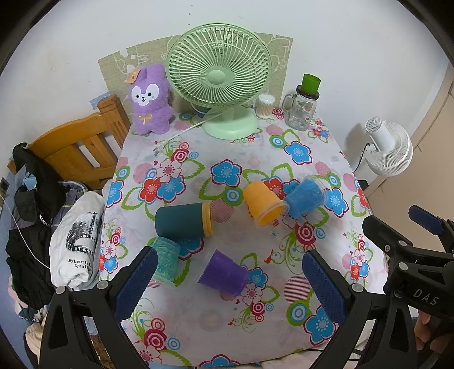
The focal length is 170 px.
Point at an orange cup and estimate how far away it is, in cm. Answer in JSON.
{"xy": [264, 203], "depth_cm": 31.5}
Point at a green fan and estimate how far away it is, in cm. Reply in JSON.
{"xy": [218, 65], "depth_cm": 25.5}
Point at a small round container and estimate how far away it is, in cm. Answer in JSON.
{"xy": [265, 101], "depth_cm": 48.3}
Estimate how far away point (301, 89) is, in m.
0.406
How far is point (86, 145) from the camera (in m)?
0.523
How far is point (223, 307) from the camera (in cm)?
28.3
